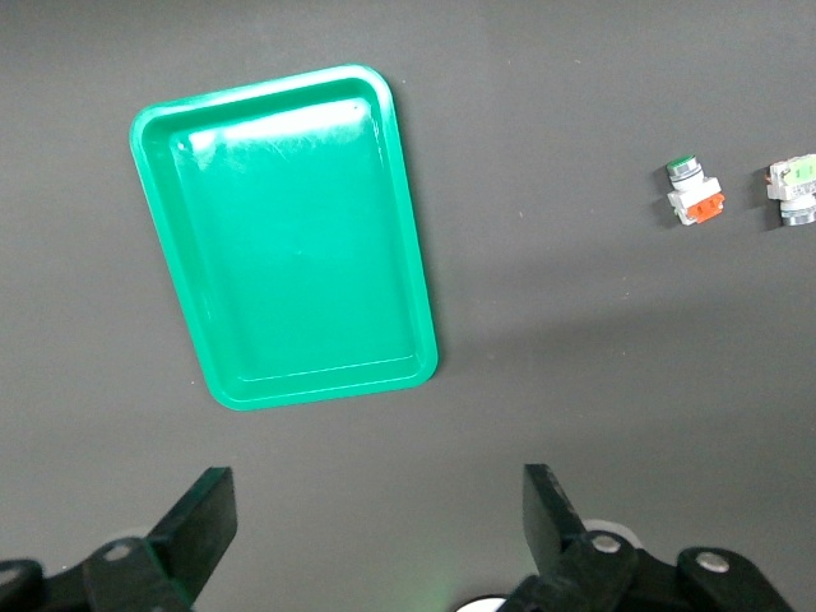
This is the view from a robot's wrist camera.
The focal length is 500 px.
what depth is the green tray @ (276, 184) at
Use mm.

518 mm

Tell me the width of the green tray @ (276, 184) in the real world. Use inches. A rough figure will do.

10 in

